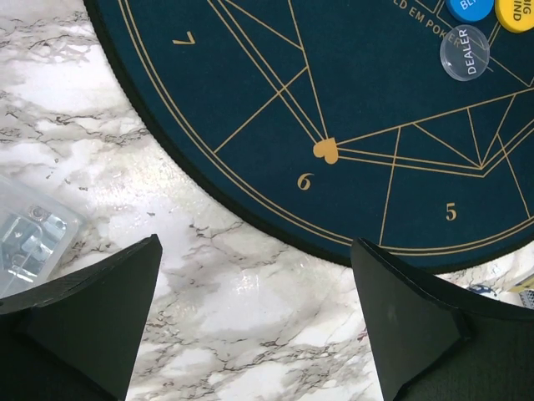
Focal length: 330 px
[INFO] the yellow disc located at x=514, y=12 side-to-side offset: Right: 242 millimetres
